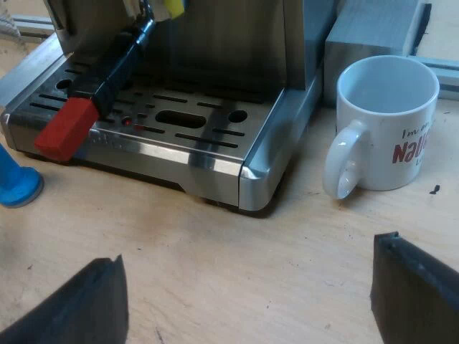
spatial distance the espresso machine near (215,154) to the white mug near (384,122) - 14.7 centimeters.
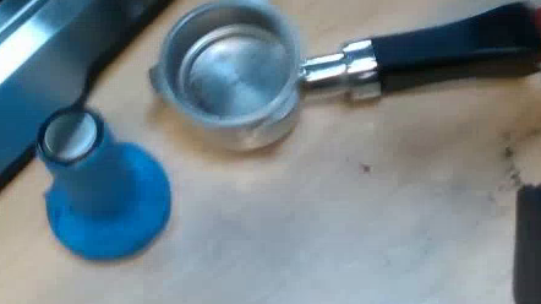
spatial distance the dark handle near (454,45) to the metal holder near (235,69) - 9.3 centimeters.
